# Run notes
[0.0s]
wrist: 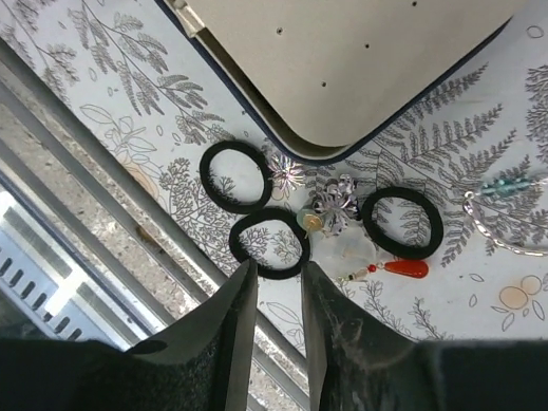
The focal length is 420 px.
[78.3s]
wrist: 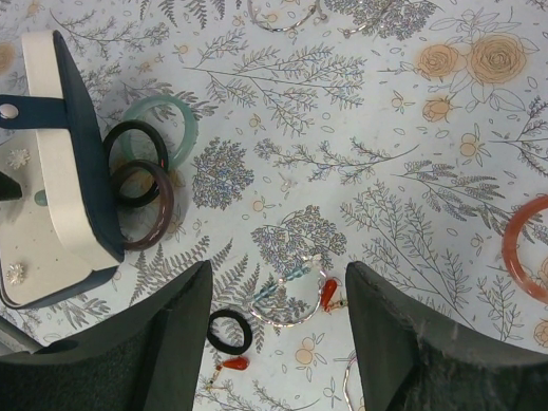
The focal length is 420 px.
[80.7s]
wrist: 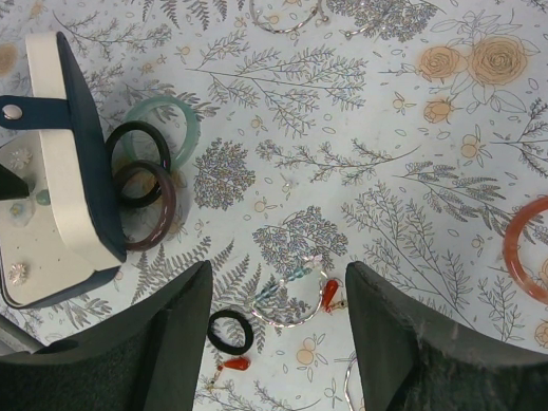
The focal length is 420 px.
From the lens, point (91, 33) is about 43.2 centimetres away.
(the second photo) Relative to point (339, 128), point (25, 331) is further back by 5.6 centimetres.
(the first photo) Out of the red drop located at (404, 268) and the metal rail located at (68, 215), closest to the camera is the red drop.
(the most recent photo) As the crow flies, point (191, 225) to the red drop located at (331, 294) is 13.2 centimetres.
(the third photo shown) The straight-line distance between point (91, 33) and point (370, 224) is 34.6 centimetres.
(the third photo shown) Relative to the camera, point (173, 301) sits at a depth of 10.3 centimetres.
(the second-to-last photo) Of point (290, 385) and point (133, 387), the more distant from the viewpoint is point (290, 385).
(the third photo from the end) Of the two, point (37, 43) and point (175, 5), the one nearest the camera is point (175, 5).
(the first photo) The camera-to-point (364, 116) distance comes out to 15.9 centimetres.
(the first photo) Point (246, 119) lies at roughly 20.7 centimetres from the camera.
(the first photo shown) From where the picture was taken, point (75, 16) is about 21.8 centimetres away.
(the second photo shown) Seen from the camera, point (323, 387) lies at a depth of 29.6 centimetres.
